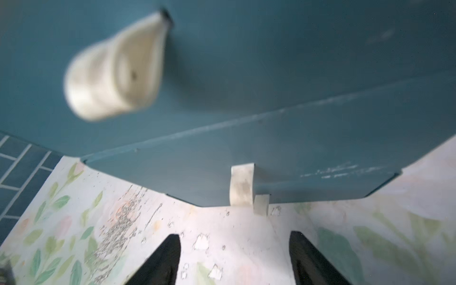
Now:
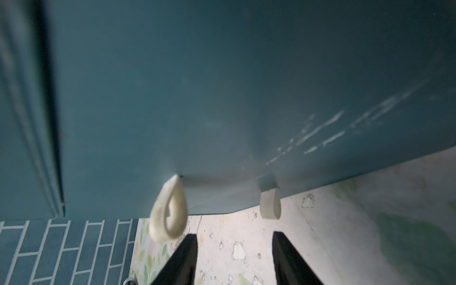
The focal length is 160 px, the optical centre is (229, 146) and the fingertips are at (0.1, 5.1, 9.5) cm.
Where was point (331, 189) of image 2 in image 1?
[294, 206]
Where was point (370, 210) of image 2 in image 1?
[315, 224]
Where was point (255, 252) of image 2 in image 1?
[220, 244]
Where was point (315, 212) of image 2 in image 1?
[280, 220]
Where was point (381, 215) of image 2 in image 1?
[320, 228]
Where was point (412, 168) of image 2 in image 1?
[341, 205]
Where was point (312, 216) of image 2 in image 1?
[277, 222]
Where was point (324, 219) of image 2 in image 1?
[285, 225]
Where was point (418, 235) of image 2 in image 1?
[336, 242]
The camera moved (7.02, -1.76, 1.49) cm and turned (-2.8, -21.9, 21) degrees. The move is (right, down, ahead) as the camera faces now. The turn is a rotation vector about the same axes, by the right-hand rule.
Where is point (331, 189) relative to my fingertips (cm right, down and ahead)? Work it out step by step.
Same point in image 1: (294, 206)
Lens distortion: small
With the camera's turn undone = (294, 206) rotated by (2.8, 21.9, -21) degrees = (404, 166)
Shift in x = 404 - 331 = 73 px
Pixels from centre = 404 - 229 = 175 px
Depth = (focal length * move right - pixels from centre * move ahead) / shift = (160 * 7.02 - 175 * 1.49) / 73 = (1123.2 - 260.75) / 73 = 862.45 / 73 = 11.8 cm
Right of the camera ≈ 7.5 cm
Down from the camera ≈ 2.9 cm
Offset = (right, down, depth) - fingertips = (7.5, 2.9, 11.8) - (0.1, 5.1, 9.5) = (7.4, -2.2, 2.3) cm
If I closed now, would that point be between the fingertips? no
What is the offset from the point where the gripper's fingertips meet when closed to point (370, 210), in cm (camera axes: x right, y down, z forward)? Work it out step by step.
Same point in image 1: (315, 224)
Lens distortion: small
With the camera's turn undone = (315, 224) rotated by (2.8, 21.9, -21) degrees = (451, 181)
Shift in x = 451 - 370 = 81 px
Pixels from centre = 451 - 229 = 222 px
Depth = (focal length * move right - pixels from centre * move ahead) / shift = (160 * 7.02 - 222 * 1.49) / 81 = (1123.2 - 330.78) / 81 = 792.42 / 81 = 9.8 cm
Right of the camera ≈ 8.7 cm
Down from the camera ≈ 3.6 cm
Offset = (right, down, depth) - fingertips = (8.7, 3.6, 9.8) - (0.1, 5.1, 9.5) = (8.6, -1.5, 0.3) cm
If I closed now, would that point be between the fingertips? no
